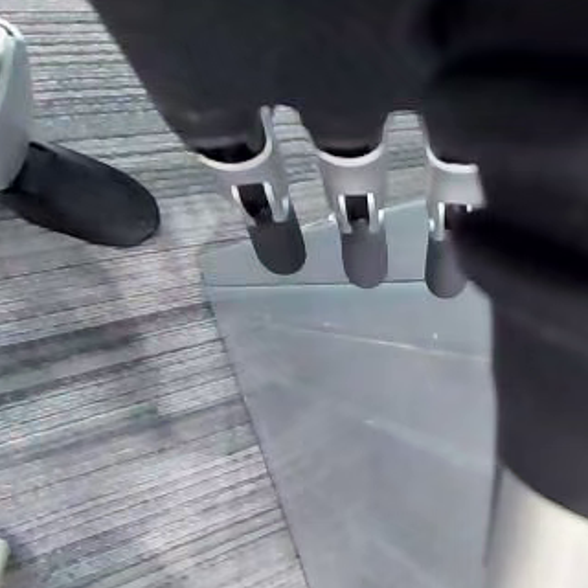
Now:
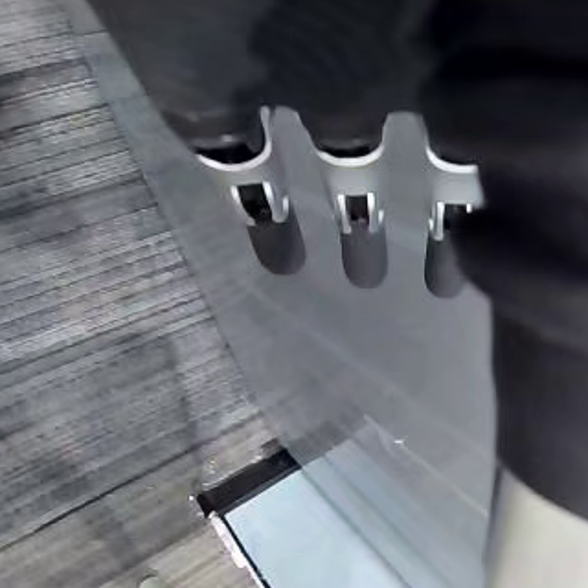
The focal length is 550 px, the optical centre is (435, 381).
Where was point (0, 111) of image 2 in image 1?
[129, 345]
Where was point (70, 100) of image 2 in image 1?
[191, 336]
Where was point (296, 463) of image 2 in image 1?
out of view
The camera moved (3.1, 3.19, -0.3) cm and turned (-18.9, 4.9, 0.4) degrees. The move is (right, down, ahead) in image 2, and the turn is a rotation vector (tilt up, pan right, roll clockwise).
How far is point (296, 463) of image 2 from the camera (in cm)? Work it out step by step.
Same point in image 1: out of view, so can't triangulate
Estimated depth ≈ 72.6 cm
